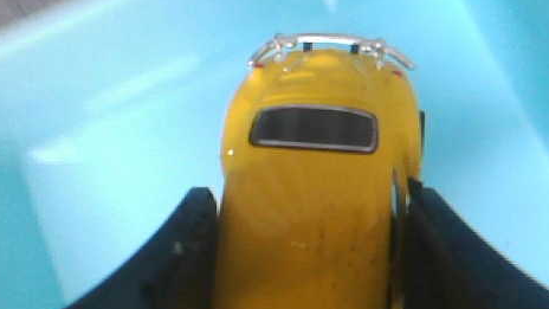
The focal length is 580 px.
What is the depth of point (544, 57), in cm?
21.4
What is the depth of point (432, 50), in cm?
24.8
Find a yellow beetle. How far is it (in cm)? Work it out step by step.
Location: (322, 147)
Endpoints: (221, 215), (401, 225)
Size in the image = √((401 - 221)² + (225 - 215)²) = 180 px
Real size ≈ 3.3 cm
Depth = focal length × real size / size in the image = 580 × 3.3 / 180 = 10.6 cm
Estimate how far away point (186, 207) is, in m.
0.10
